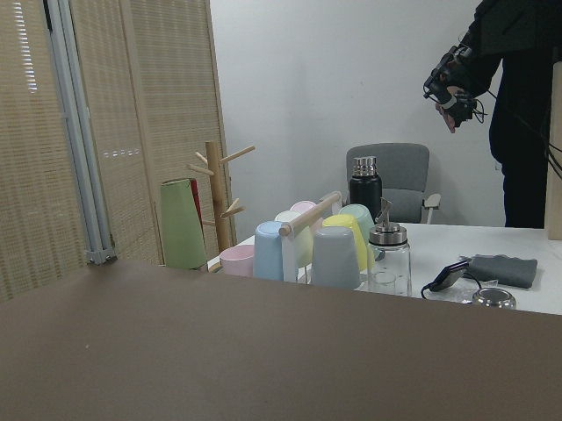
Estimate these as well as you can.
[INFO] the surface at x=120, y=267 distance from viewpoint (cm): 67.6
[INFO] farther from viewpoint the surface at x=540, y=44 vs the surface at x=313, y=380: surface at x=540, y=44
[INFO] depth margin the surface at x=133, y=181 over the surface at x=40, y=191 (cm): 37.0
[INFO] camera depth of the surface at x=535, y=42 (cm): 86.0
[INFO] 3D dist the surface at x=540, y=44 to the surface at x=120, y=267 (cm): 94.6
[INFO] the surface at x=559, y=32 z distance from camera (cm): 83.6
